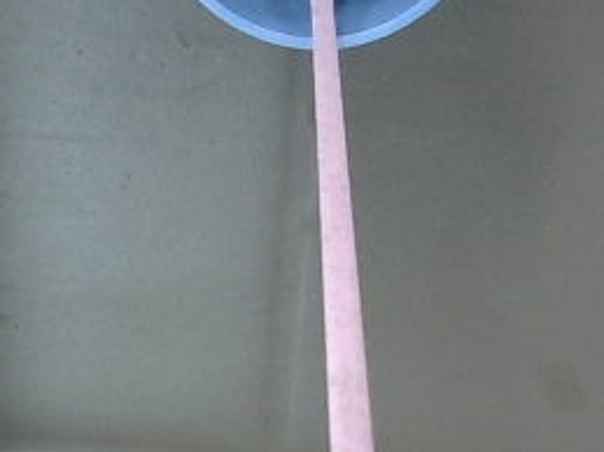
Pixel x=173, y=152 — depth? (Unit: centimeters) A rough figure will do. 38 cm.
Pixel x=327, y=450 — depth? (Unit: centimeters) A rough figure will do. 42 cm.
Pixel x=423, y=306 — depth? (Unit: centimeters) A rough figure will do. 40 cm.
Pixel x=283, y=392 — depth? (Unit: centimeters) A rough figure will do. 41 cm.
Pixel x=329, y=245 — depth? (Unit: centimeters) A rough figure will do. 20 cm.
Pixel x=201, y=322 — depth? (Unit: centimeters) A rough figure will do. 40 cm.
